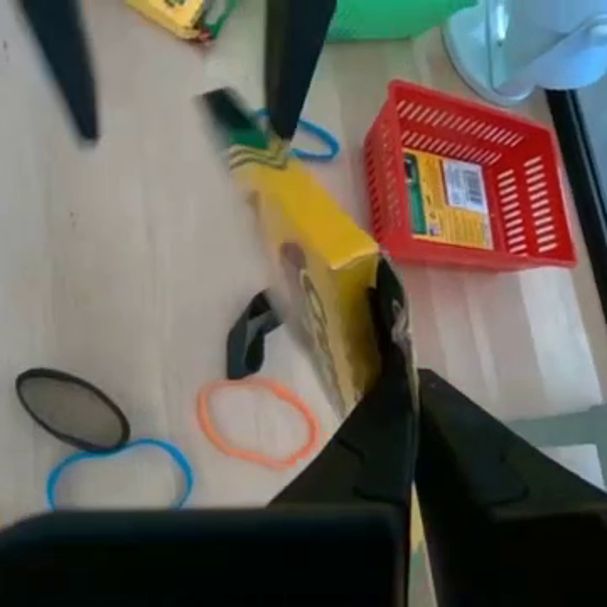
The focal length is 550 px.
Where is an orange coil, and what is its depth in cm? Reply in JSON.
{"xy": [253, 381], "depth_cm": 30.6}
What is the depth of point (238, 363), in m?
0.294
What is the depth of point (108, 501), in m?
0.255
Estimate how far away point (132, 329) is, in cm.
27.9
